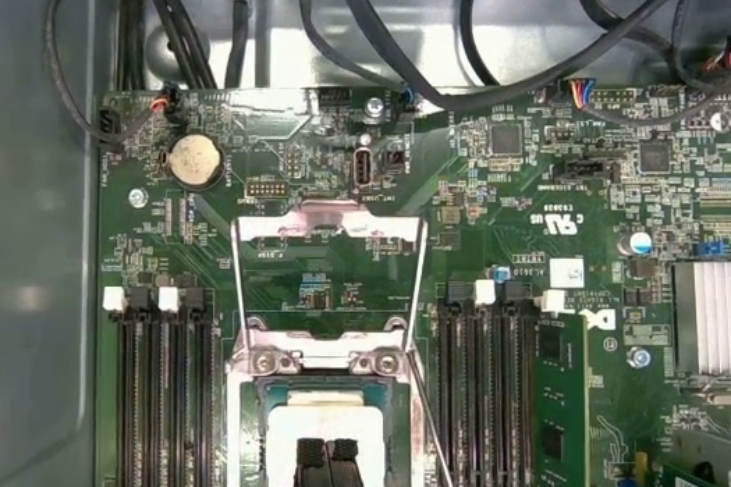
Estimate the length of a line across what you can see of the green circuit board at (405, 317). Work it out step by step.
True span ≈ 22.3 cm
Edge pixels: (99, 312), (674, 323)
Apparent span = sqrt((674 - 99)^2 + (323 - 312)^2) = 575 px
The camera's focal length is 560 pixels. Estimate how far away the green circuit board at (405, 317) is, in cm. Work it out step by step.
Depth = focal length * true span / apparent span = 560 * 22.3 / 575 = 21.7 cm
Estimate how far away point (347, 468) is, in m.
0.144
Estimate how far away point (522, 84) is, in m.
0.211
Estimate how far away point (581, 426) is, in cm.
17.9
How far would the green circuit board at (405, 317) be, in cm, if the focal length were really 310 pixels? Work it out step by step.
Depth = focal length * true span / apparent span = 310 * 22.3 / 575 = 12.0 cm
